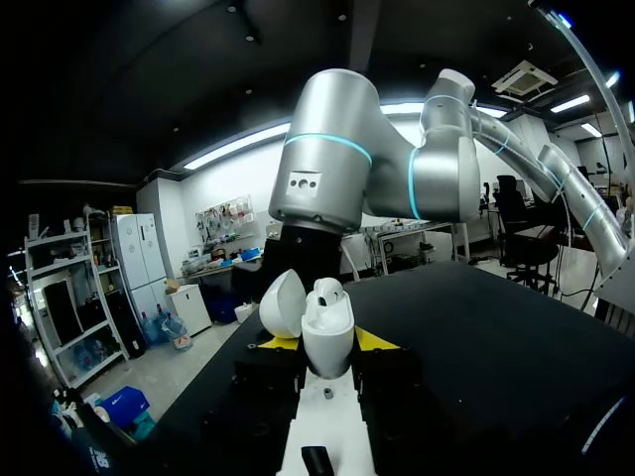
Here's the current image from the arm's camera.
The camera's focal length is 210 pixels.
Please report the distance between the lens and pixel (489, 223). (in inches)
111.9 in.
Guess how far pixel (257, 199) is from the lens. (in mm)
3140 mm.
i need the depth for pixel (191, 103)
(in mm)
2033 mm.
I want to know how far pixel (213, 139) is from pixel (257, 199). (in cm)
127.1 cm.
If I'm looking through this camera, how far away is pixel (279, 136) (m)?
3.011 m.
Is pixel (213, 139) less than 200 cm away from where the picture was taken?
No.
